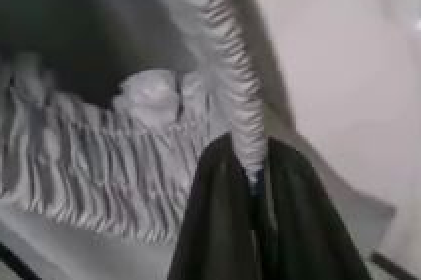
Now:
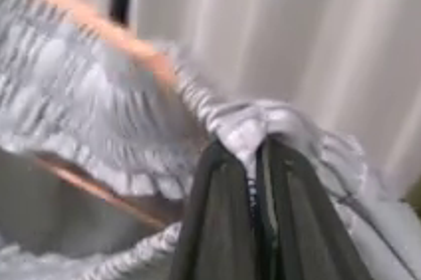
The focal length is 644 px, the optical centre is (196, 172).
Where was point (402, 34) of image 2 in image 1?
out of view
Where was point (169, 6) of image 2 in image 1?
out of view
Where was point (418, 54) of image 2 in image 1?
out of view
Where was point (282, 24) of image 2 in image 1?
out of view
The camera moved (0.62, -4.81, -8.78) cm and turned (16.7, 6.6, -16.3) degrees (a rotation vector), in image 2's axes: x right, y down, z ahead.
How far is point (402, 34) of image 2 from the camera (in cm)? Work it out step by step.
Match in image 1: out of view, so can't triangulate
Depth ≈ 115.1 cm
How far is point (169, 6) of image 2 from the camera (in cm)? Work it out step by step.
Match in image 1: out of view, so can't triangulate
Depth ≈ 165.7 cm
